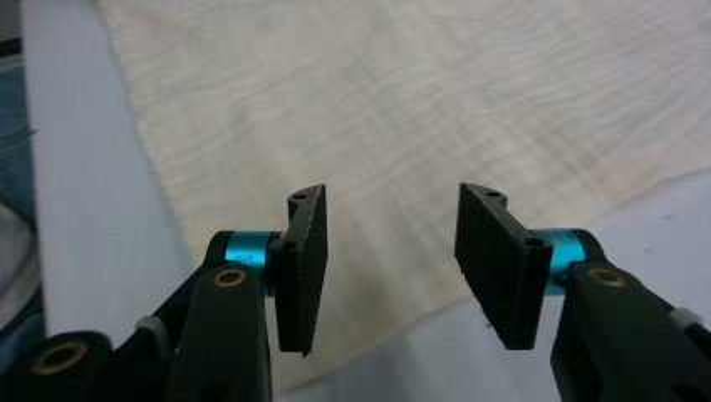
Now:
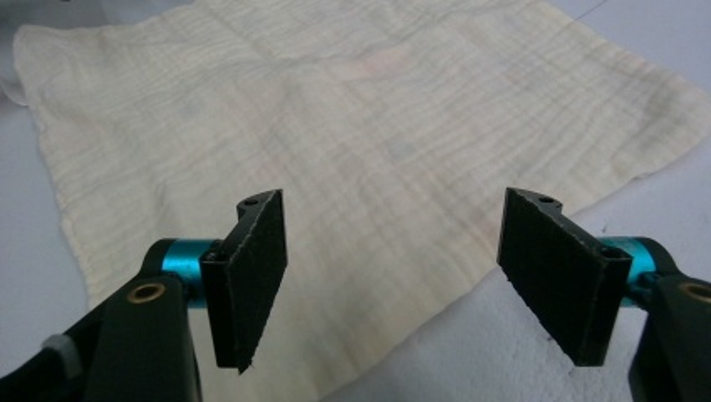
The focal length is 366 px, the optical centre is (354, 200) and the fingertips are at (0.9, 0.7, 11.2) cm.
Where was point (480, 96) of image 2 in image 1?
[581, 53]
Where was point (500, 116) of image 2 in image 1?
[603, 75]
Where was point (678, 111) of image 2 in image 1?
out of view
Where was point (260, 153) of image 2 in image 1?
[344, 82]
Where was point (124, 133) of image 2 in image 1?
[199, 41]
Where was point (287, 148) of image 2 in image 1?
[375, 81]
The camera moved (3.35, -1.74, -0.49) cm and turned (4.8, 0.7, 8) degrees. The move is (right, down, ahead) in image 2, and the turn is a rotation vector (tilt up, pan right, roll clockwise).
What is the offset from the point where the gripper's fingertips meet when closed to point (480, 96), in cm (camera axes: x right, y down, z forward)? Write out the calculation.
Match in image 1: (581, 53)
Lens distortion: small
Without the rotation = (581, 53) rotated by (-4.8, -0.7, -8) degrees = (548, 60)
Disparity in x = 548 - 480 = 68 px
Pixels from centre = 548 - 354 = 194 px
Depth = (focal length * move right - pixels from centre * move ahead) / disparity = (366 * 3.35 - 194 * (-0.49)) / 68 = (1226.1 - (-95.06)) / 68 = 1321.16 / 68 = 19.4 cm
Right of the camera = (x - centre x) * depth / focal length = (480 - 354) * 19.4 / 366 = 6.7 cm
Down from the camera = (y - centre y) * depth / focal length = (96 - 200) * 19.4 / 366 = -5.5 cm
From the fingertips = (right, down, depth) - fingertips = (6.7, -5.5, 19.4) - (0.9, 0.7, 11.2) = (5.8, -6.2, 8.2) cm
Between the fingers? no
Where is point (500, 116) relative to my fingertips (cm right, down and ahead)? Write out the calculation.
Match in image 1: (603, 75)
Lens distortion: small
Without the rotation = (603, 75) rotated by (-4.8, -0.7, -8) degrees = (573, 78)
Disparity in x = 573 - 500 = 73 px
Pixels from centre = 573 - 354 = 219 px
Depth = (focal length * move right - pixels from centre * move ahead) / disparity = (366 * 3.35 - 219 * (-0.49)) / 73 = (1226.1 - (-107.31)) / 73 = 1333.41 / 73 = 18.3 cm
Right of the camera = (x - centre x) * depth / focal length = (500 - 354) * 18.3 / 366 = 7.3 cm
Down from the camera = (y - centre y) * depth / focal length = (116 - 200) * 18.3 / 366 = -4.2 cm
From the fingertips = (right, down, depth) - fingertips = (7.3, -4.2, 18.3) - (0.9, 0.7, 11.2) = (6.4, -4.9, 7.1) cm
Between the fingers? no
